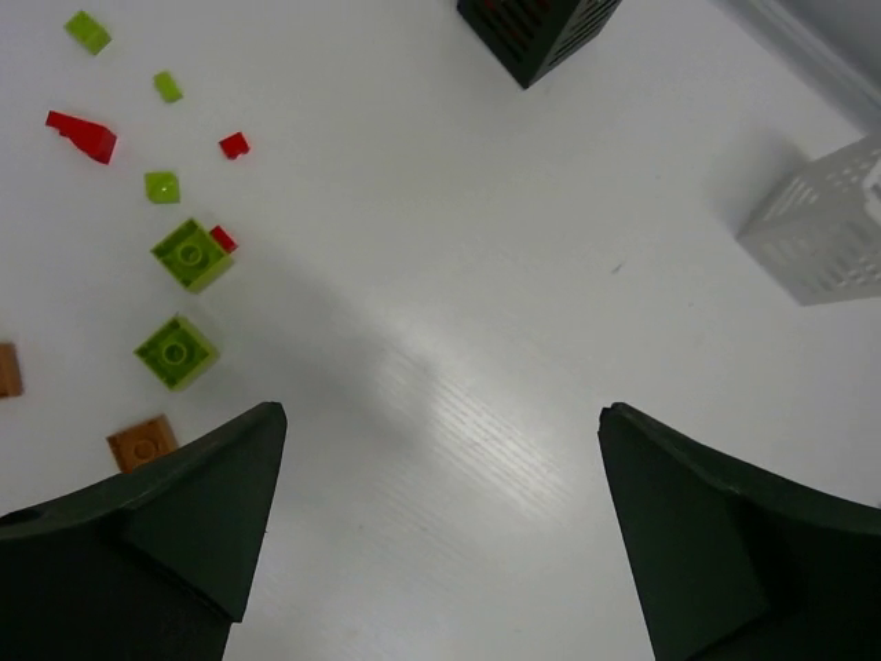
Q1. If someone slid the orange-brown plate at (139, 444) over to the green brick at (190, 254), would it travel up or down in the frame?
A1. Up.

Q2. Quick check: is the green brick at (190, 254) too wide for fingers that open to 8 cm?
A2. No.

